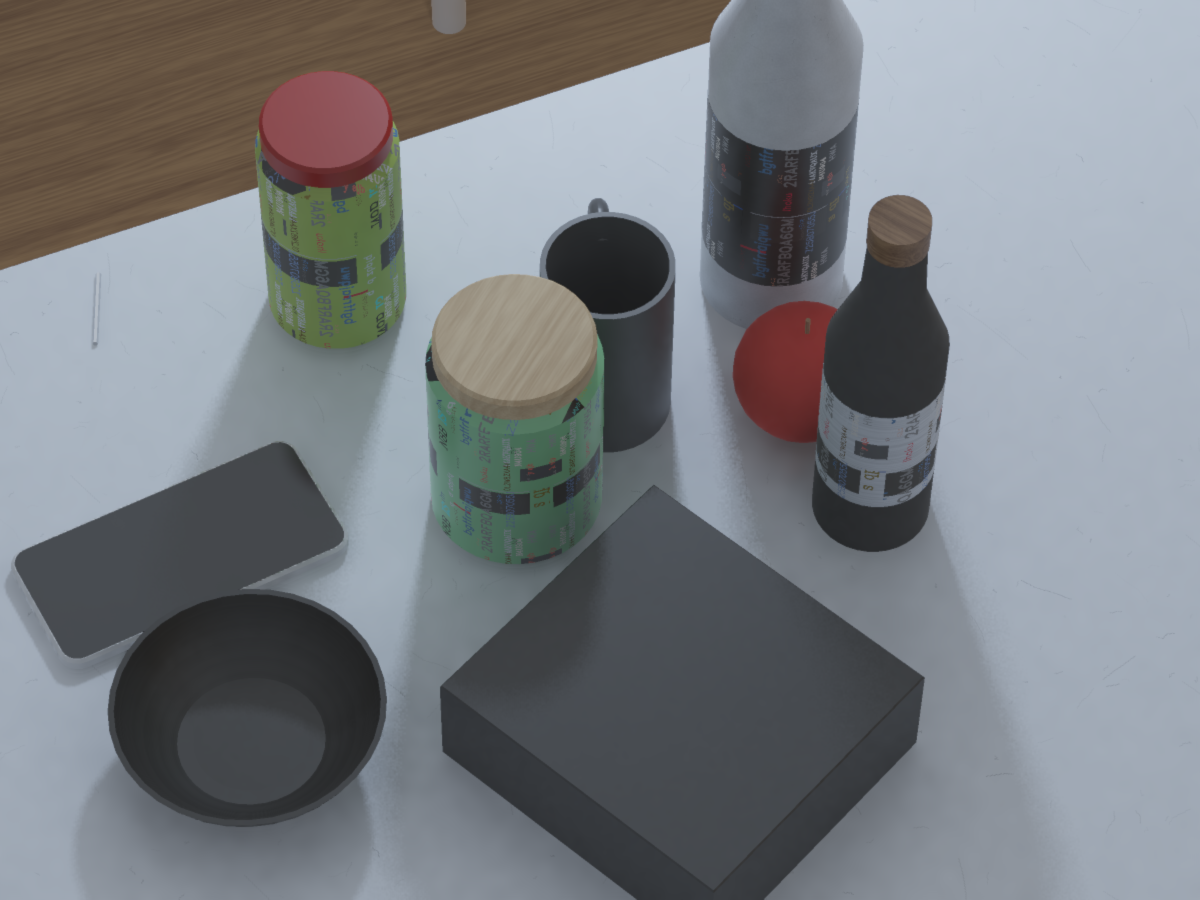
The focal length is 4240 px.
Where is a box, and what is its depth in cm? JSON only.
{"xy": [680, 711], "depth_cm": 201.3}
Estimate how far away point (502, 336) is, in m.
2.046
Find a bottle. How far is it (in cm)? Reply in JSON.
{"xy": [882, 389], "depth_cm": 202.9}
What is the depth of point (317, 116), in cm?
211.2
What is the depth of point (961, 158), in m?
2.291
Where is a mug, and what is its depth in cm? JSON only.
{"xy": [623, 313], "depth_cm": 208.6}
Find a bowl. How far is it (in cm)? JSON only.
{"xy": [247, 707], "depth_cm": 208.0}
